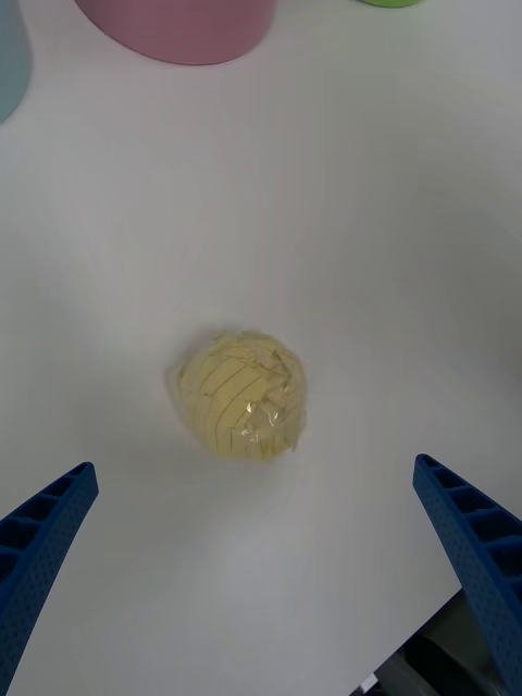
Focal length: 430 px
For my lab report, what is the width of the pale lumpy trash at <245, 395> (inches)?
2.5
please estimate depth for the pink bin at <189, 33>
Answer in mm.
273
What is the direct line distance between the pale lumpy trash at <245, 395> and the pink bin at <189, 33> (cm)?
24.2
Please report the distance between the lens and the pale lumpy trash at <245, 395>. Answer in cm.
19.1
